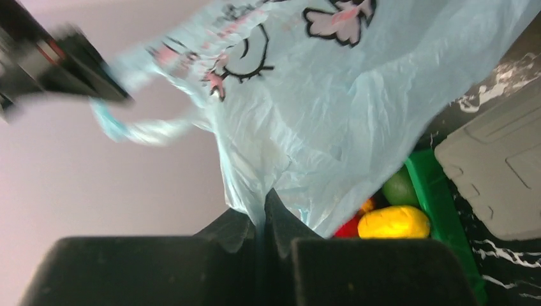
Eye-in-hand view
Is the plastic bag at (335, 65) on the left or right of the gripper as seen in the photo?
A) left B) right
B)
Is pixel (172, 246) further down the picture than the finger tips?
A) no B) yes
B)
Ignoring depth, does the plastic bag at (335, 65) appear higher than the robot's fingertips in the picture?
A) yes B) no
A)
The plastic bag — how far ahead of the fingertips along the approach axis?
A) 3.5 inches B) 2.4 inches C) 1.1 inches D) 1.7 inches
B)
